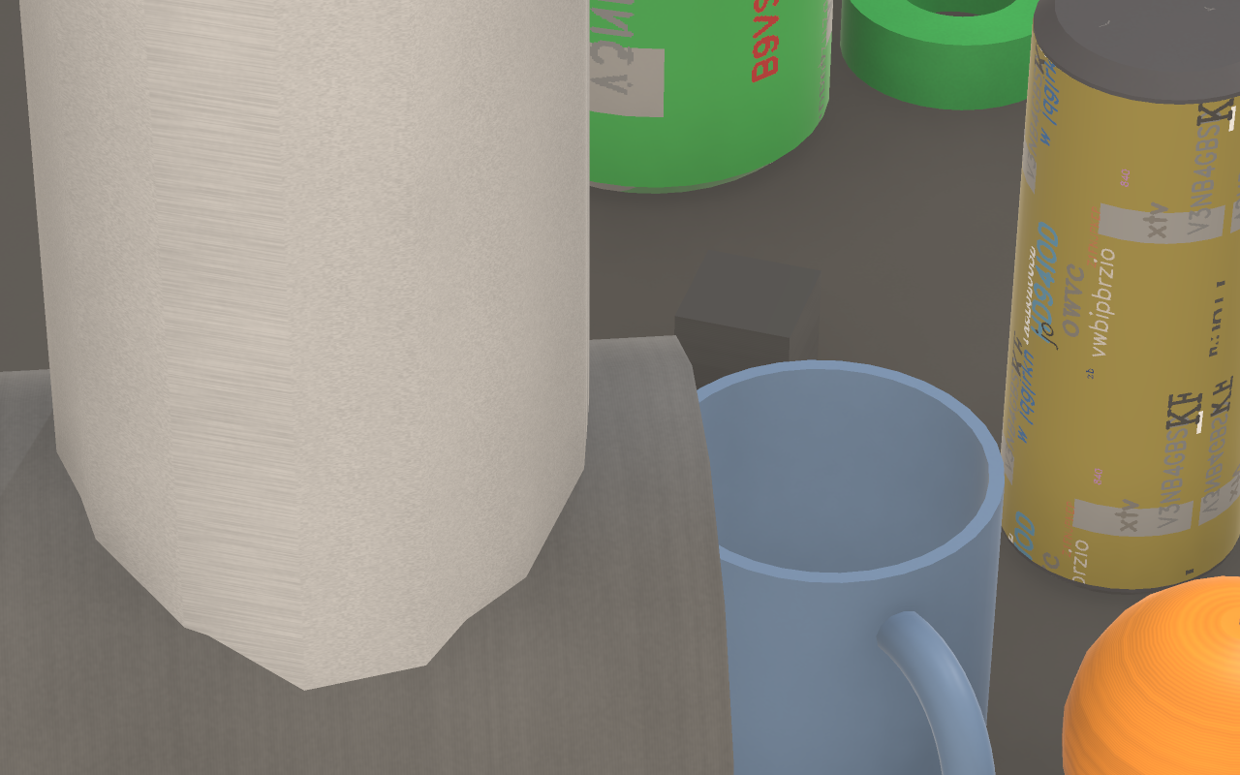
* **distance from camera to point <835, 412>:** 93 centimetres
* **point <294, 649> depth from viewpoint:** 61 centimetres
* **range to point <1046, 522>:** 97 centimetres
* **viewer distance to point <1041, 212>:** 93 centimetres
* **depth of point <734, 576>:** 87 centimetres
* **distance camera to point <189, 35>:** 56 centimetres
